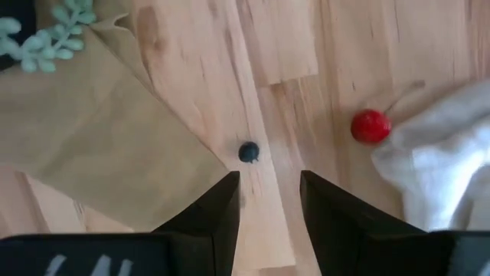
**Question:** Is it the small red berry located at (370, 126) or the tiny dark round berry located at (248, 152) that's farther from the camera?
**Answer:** The tiny dark round berry

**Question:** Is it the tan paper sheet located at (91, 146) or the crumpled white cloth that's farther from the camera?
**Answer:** The tan paper sheet

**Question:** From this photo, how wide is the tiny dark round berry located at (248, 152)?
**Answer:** 1.5 cm

